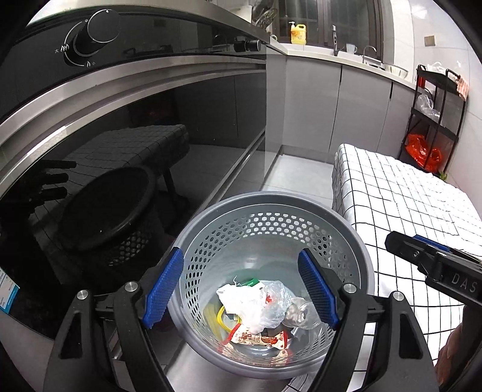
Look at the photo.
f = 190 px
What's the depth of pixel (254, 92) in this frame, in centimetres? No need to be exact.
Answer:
53
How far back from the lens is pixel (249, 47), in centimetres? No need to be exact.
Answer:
37
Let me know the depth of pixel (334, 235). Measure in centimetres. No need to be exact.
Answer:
26
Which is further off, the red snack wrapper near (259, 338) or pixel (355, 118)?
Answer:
pixel (355, 118)
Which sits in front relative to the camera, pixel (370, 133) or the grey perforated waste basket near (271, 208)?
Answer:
grey perforated waste basket near (271, 208)
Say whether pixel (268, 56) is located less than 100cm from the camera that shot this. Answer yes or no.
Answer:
Yes.
